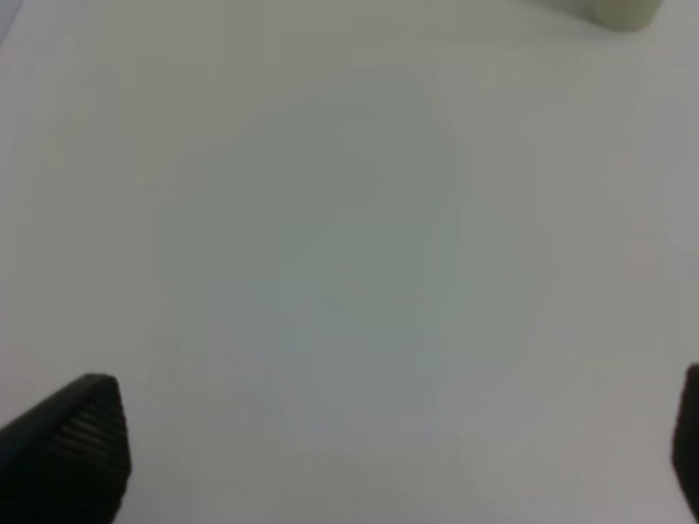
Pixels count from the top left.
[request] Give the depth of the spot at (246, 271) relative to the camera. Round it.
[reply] About 32 cm from the camera.
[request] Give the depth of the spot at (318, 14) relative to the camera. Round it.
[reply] About 45 cm from the camera.
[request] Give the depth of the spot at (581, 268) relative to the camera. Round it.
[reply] About 32 cm from the camera.
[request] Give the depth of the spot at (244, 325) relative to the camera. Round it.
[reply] About 30 cm from the camera.
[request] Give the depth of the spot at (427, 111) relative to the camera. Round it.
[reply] About 39 cm from the camera.
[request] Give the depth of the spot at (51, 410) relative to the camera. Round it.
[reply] About 10 cm from the camera.
